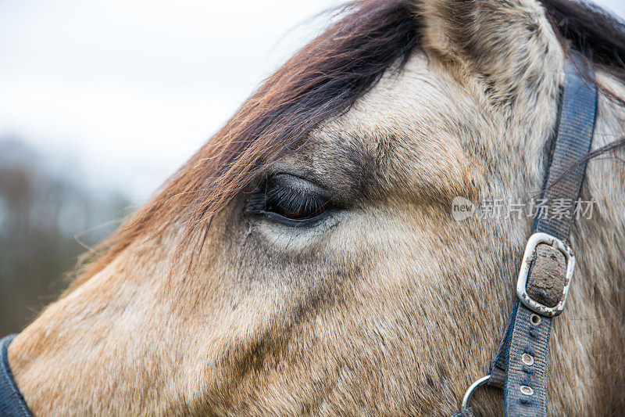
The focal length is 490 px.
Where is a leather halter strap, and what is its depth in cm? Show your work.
Position in the image: (547, 256)
Edge pixels: (512, 415), (587, 62)
Size in pixels = sqrt((587 - 512)^2 + (415 - 62)^2) = 361 px
True size ≈ 23.8 cm
Distance = focal length * true size / size in pixels = 490 * 23.8 / 361 = 32.3 cm
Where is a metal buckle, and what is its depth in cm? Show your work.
Position in the image: (526, 271)
Edge pixels: (540, 314), (547, 233)
Size in pixels = sqrt((547 - 540)^2 + (314 - 233)^2) = 81 px
True size ≈ 5.3 cm
Distance = focal length * true size / size in pixels = 490 * 5.3 / 81 = 32.1 cm
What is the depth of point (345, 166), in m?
0.338
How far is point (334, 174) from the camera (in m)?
0.339
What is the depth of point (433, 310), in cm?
33.2
